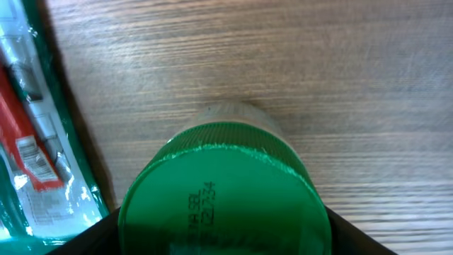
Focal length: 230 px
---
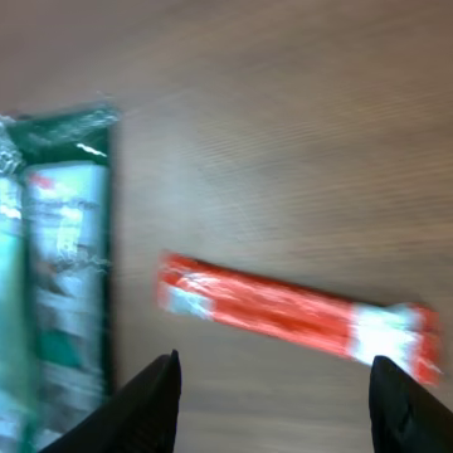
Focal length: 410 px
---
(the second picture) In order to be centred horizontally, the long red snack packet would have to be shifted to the left.
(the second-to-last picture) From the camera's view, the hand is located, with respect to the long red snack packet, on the right.
